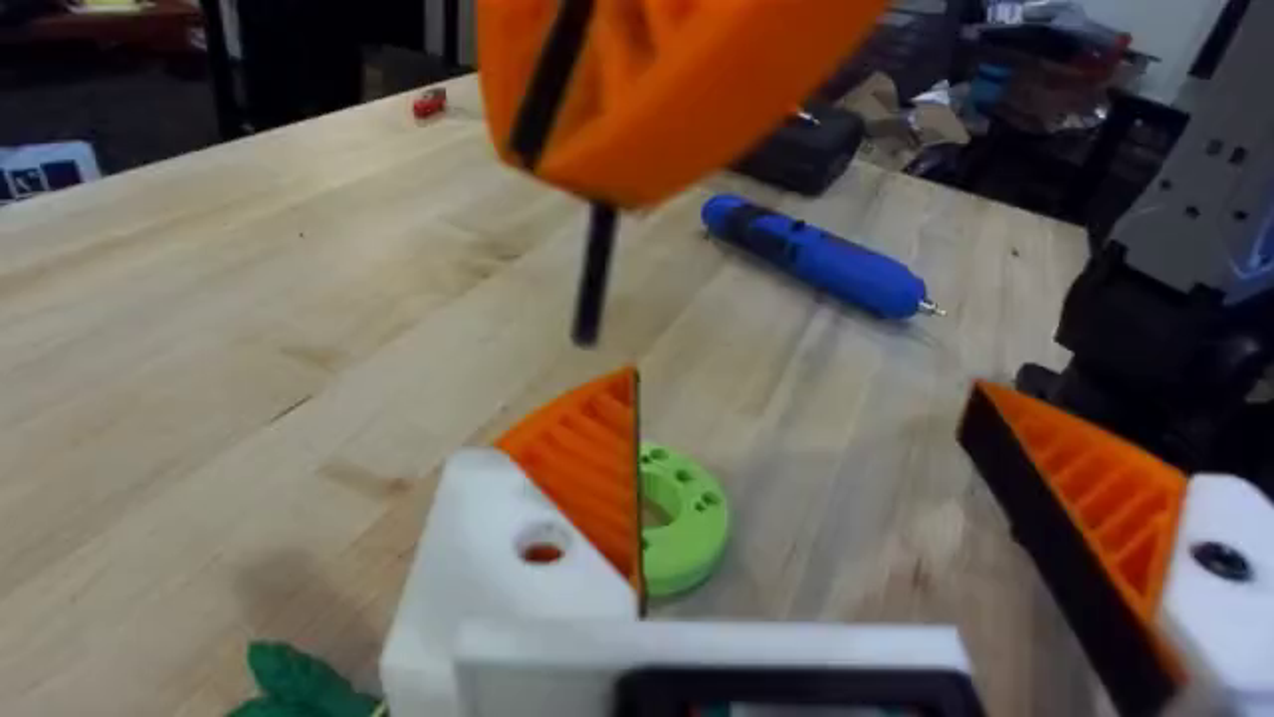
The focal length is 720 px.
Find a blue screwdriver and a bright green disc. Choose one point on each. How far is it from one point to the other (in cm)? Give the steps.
Blue screwdriver: pixel (864, 277), depth ~ 59.0 cm
Bright green disc: pixel (683, 546), depth ~ 34.6 cm
Offset across the image ~ 22.8 cm
Depth offset = 59.0 - 34.6 = 24.4 cm
Straight-line distance = sqrt(offset across the image**2 + depth offset**2) = sqrt(22.8**2 + 24.4**2) = 33.4 cm
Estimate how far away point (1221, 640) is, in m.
0.097
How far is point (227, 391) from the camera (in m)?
0.408
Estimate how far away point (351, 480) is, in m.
0.370
